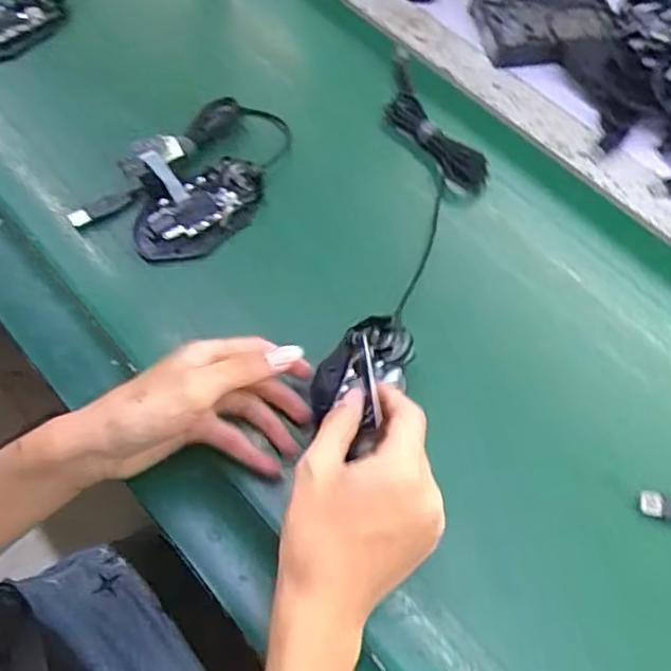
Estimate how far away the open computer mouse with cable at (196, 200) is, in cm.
54.8
